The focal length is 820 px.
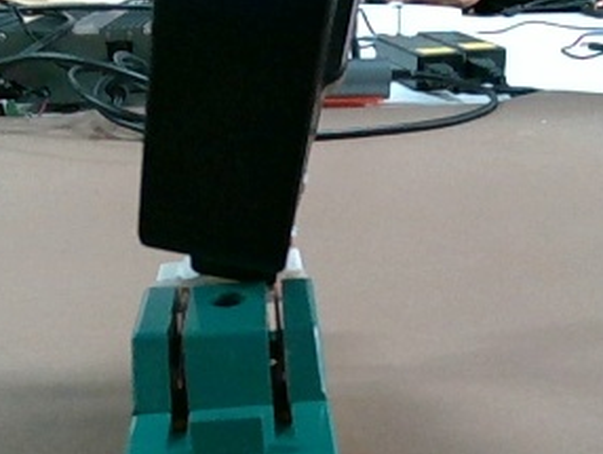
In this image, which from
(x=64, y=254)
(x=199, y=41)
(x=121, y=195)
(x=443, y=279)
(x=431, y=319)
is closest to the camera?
(x=199, y=41)

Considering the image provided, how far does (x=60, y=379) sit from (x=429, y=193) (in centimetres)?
22.6

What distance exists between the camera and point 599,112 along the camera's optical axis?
1.893ft

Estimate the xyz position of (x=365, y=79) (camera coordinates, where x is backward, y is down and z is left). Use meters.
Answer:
(-0.655, -0.113, -0.051)

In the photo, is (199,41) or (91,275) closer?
(199,41)

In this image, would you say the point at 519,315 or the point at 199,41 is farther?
the point at 519,315

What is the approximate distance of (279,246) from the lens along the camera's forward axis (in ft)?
0.596

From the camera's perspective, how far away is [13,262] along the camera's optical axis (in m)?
0.350

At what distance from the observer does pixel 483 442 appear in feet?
0.691

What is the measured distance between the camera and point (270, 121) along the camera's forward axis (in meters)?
0.167

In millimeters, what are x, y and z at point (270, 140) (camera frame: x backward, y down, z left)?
(-169, -17, 6)

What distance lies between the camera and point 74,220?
1.304ft

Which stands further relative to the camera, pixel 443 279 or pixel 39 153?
pixel 39 153

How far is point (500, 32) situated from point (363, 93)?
467 mm

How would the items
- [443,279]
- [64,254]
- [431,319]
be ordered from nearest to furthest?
[431,319], [443,279], [64,254]

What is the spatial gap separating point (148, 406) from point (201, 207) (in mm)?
44

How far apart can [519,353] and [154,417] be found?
13.1 centimetres

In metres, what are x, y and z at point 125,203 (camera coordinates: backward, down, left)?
(-0.420, -0.011, 0.088)

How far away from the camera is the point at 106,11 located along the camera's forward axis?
30.43 inches

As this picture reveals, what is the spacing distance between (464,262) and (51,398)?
0.169 metres

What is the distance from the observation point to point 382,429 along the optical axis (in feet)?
0.720

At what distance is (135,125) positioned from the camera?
54.0 centimetres

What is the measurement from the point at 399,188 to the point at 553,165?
0.313 feet
